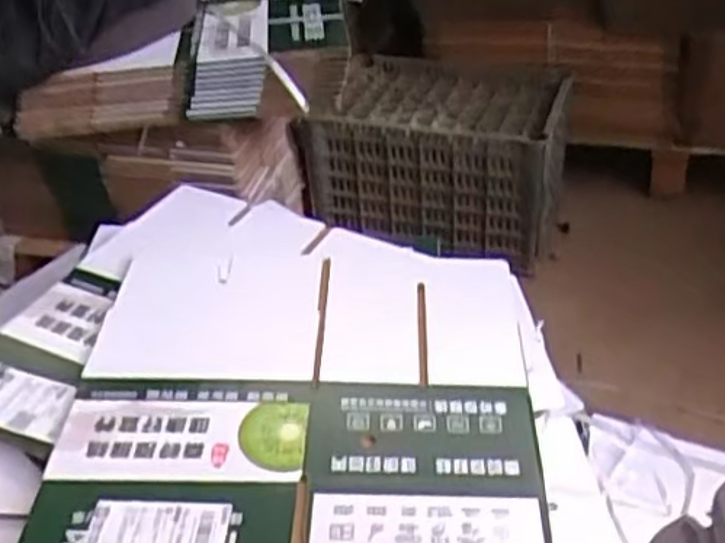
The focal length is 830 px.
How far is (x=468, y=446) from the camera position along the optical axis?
888 mm

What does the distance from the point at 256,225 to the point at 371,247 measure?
6.36 inches

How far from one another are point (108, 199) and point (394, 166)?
20.06 inches

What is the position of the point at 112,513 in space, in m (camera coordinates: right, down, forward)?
(-0.242, 0.235, 0.828)

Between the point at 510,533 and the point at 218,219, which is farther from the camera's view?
the point at 218,219

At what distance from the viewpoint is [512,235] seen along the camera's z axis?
1.51 m

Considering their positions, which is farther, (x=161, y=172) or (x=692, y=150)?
(x=692, y=150)

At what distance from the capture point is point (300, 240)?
1.15 meters

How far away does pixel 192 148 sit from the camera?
1.38 m

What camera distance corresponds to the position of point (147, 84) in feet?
4.10

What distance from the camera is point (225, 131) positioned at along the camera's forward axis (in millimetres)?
1328

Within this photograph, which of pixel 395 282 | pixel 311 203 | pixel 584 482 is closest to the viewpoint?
pixel 584 482

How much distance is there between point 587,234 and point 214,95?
0.74 m

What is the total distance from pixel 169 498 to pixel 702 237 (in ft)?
3.93

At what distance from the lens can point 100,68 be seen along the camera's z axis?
1.24 metres

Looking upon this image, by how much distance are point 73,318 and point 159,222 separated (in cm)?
20.3

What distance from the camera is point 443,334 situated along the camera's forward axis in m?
1.14

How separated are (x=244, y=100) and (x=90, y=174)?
0.34 metres

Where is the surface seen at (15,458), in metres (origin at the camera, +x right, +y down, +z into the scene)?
(-0.364, 0.196, 0.904)

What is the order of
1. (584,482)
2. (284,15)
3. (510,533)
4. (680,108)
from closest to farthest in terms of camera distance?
(510,533), (584,482), (284,15), (680,108)

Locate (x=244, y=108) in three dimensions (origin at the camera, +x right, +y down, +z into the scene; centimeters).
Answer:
(-17.9, -25.0, 129.3)

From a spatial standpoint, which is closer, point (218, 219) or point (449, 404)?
point (449, 404)

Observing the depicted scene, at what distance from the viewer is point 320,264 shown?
1156 millimetres
